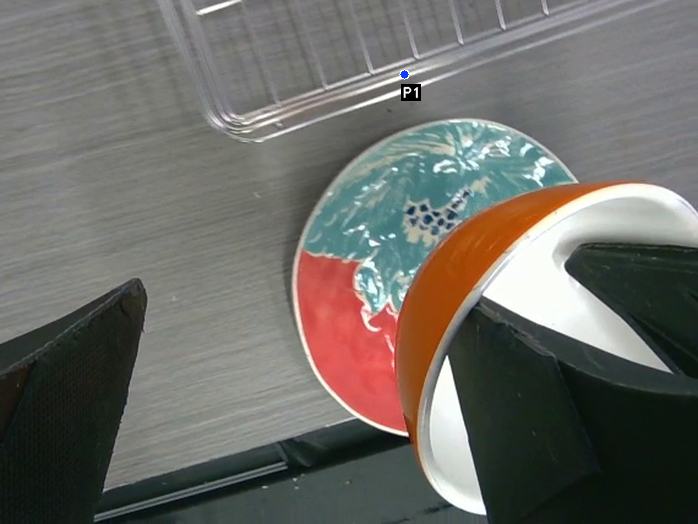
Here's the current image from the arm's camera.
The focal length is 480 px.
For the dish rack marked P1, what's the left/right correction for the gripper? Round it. It's 3 in right.
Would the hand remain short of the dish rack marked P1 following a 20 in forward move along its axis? No.
